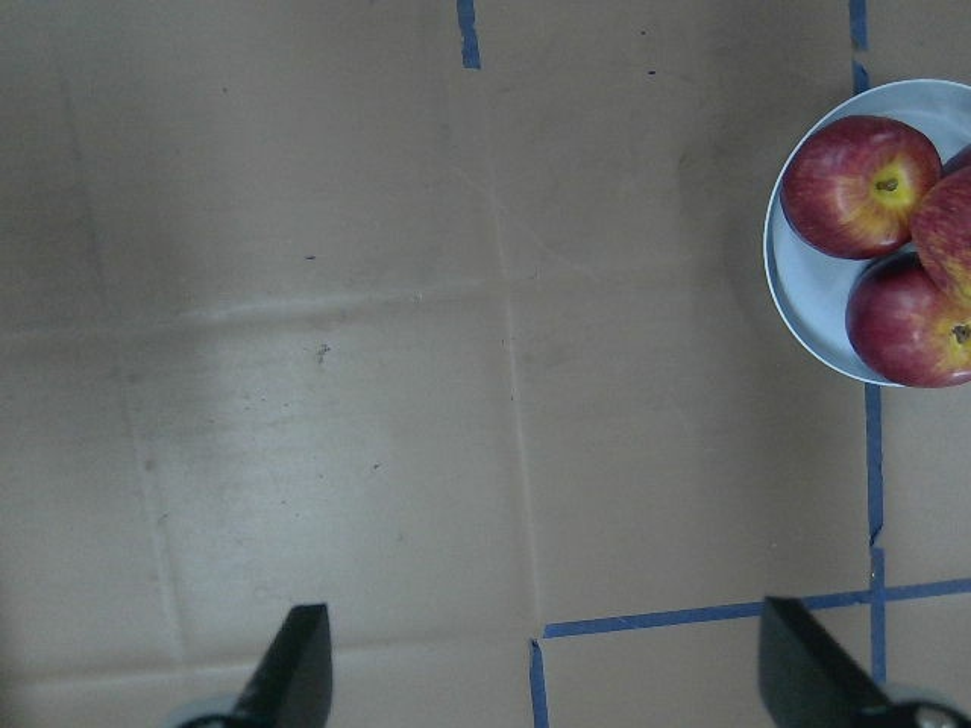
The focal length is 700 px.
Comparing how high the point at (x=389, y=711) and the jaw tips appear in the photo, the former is lower.
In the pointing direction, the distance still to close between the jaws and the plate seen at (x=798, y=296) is 0.29 metres.
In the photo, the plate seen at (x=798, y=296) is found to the right of the gripper.
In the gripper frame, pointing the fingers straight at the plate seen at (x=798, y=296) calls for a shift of 0.18 metres to the right and 0.07 metres up.
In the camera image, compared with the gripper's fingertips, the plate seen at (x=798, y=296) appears higher.
